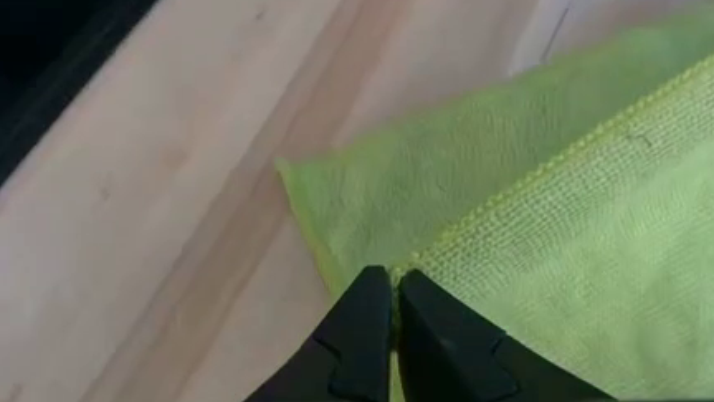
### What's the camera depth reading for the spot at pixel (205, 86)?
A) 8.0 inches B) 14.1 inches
A

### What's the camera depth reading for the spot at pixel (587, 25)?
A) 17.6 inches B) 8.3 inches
B

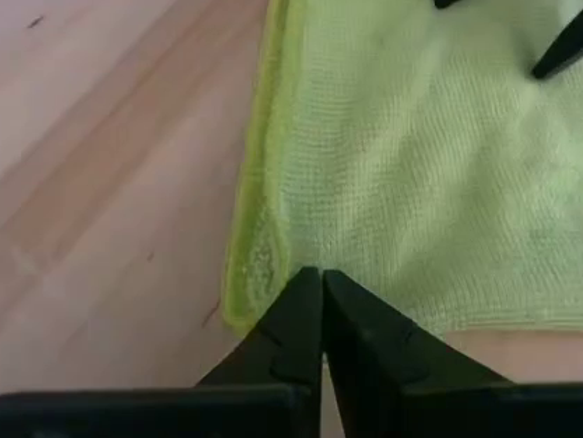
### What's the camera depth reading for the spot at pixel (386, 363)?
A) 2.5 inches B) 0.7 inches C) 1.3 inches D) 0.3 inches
A

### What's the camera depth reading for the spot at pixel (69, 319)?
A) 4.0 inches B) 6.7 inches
A

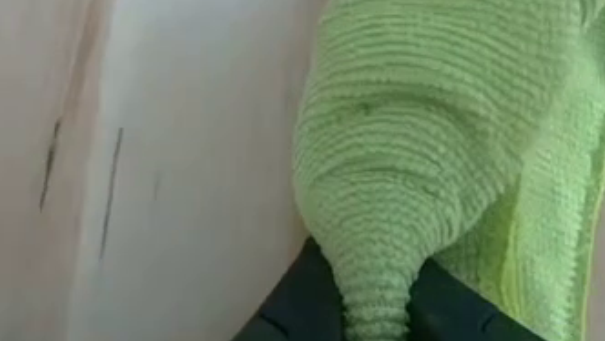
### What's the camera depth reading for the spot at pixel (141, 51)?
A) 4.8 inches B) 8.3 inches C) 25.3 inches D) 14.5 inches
A

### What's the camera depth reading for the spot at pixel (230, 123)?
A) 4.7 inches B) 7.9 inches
A

